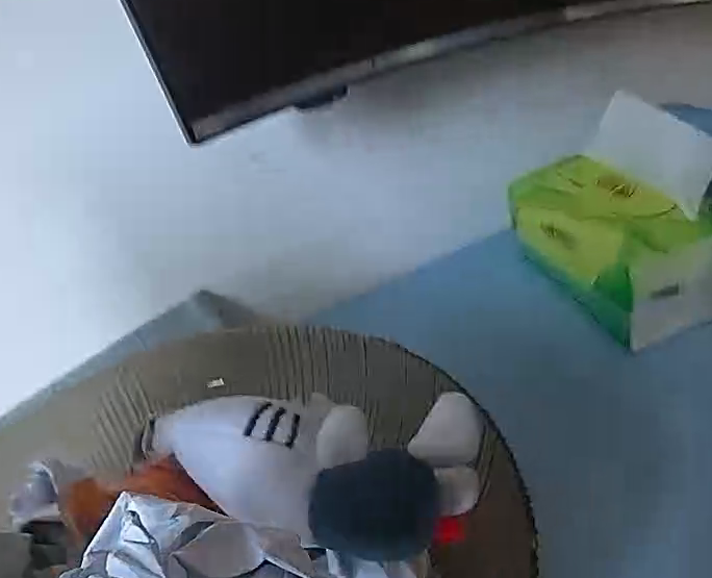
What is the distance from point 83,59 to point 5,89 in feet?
0.155

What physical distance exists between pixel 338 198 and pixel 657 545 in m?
0.281

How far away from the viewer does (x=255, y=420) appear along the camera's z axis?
0.637 ft

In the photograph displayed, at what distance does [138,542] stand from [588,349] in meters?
0.284

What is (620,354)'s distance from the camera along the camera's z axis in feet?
1.059

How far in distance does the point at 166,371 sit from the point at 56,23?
208 mm

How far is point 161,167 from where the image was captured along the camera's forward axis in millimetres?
367

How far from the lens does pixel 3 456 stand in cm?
27.2

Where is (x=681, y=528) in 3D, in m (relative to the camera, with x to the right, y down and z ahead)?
(0.137, 0.085, 0.224)

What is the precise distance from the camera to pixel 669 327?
319mm

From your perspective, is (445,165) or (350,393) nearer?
(350,393)

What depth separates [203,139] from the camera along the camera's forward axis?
274 millimetres

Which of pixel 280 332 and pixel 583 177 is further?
pixel 583 177

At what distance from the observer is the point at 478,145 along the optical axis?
1.438ft

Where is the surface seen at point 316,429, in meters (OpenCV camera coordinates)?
(-0.012, 0.044, 0.197)

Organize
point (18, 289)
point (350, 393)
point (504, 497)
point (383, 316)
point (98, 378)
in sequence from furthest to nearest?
point (383, 316)
point (18, 289)
point (98, 378)
point (350, 393)
point (504, 497)

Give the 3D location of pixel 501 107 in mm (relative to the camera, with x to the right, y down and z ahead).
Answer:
(105, -129, 434)

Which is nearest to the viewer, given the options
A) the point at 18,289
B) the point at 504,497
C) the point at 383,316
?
the point at 504,497

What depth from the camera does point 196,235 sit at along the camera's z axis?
38.9cm

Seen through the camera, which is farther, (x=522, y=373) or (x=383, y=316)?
(x=383, y=316)

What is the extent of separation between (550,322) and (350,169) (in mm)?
156

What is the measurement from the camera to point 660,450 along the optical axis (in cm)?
26.1

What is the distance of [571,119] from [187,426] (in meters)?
0.385
